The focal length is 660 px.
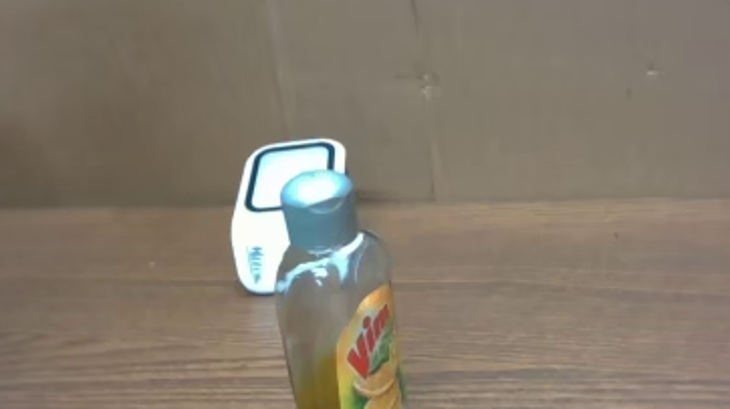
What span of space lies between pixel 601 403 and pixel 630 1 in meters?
0.334

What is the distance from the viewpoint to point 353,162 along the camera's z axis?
2.190 feet

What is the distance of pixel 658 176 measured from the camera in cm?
58.1

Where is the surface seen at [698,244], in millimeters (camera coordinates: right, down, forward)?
(257, 31, 503)

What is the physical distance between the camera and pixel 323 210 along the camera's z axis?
26.4cm

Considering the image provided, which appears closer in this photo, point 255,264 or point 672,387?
point 672,387

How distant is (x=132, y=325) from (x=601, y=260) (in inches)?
14.56

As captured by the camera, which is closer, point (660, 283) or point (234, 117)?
point (660, 283)

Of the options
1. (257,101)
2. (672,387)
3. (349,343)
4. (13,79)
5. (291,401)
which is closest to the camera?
(349,343)

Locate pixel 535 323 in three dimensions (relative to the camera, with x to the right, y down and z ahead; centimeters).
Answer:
(11.5, 8.1, 43.9)

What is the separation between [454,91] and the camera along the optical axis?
605mm

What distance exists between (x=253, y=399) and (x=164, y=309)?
160 millimetres

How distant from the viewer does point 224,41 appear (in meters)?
0.658

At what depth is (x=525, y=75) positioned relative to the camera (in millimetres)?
581

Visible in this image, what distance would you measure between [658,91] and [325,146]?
0.930 feet

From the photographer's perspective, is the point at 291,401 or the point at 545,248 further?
the point at 545,248

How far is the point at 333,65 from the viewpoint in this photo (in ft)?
2.072

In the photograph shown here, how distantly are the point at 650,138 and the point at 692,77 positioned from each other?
0.193 ft

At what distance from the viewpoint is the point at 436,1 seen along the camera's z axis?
1.894 ft

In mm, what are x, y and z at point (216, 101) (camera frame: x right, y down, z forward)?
(-156, -107, 691)

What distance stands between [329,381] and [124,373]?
0.752 feet

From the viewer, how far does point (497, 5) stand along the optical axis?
1.851 feet

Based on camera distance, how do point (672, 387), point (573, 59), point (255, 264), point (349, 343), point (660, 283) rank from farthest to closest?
point (573, 59)
point (255, 264)
point (660, 283)
point (672, 387)
point (349, 343)
